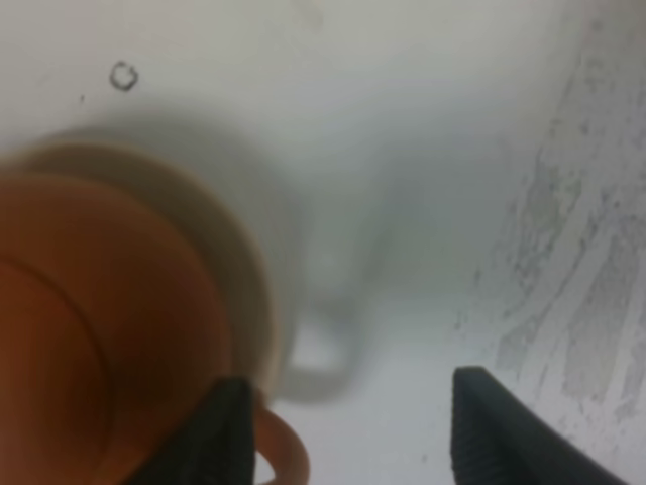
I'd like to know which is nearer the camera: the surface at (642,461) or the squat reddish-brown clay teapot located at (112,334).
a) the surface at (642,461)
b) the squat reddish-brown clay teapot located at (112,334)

a)

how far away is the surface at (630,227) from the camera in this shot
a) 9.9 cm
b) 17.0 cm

b)

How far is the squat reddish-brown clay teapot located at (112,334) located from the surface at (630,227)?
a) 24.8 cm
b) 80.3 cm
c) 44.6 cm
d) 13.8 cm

d)

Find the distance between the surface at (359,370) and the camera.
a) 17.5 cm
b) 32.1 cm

a)

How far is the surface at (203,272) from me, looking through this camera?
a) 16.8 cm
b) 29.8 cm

a)

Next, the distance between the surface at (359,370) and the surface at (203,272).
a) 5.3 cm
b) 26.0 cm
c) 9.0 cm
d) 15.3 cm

a)

